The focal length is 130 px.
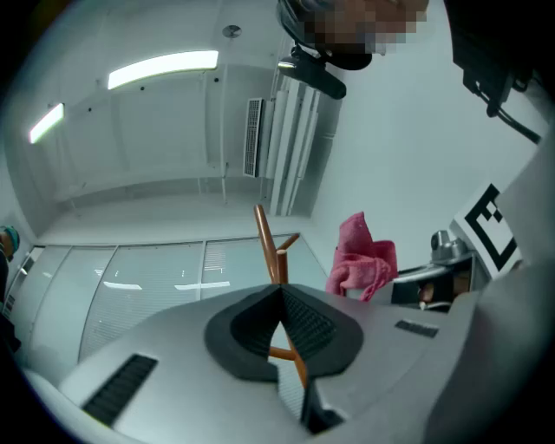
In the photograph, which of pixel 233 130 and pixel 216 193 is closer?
pixel 233 130

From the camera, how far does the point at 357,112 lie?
92.8 cm

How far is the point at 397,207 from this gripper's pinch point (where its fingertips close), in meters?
1.043

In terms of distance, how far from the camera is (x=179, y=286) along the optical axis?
2.480 ft

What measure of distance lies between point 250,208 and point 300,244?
0.821 m

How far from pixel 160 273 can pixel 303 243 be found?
1.332 m

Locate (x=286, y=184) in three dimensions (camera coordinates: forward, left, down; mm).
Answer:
(1526, -88, -457)

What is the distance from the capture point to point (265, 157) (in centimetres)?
138.8

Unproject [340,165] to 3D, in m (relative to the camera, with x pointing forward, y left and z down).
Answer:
(1.222, -0.632, -0.594)

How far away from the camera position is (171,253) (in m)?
0.942

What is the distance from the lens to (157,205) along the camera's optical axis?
1364mm

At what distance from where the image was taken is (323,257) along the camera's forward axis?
1243 millimetres

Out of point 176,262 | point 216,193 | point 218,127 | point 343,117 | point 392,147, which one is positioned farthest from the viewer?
point 216,193

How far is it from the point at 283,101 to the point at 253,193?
133.3 centimetres

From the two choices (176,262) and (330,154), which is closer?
(176,262)

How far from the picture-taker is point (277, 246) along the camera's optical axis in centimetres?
128.4

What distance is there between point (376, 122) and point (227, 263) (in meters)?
1.725

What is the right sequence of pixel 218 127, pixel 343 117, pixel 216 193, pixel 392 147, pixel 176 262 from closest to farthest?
pixel 392 147, pixel 176 262, pixel 343 117, pixel 218 127, pixel 216 193

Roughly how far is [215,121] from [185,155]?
60.2 centimetres

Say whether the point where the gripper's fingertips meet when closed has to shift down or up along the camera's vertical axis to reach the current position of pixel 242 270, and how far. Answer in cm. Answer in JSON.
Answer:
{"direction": "down", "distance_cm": 33.2}

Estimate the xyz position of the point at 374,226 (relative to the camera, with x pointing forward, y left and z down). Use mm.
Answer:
(912, -756, 34)

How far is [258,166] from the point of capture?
141.6 cm

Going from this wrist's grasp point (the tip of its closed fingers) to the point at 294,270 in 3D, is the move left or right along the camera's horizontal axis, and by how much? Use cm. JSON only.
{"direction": "right", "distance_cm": 12.2}

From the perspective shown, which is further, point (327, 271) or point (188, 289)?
point (327, 271)

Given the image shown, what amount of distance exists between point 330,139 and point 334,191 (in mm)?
635

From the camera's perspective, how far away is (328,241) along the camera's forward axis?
1403 mm

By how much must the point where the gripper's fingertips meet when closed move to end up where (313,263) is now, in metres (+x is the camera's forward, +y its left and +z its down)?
(1.069, -0.313, 0.330)
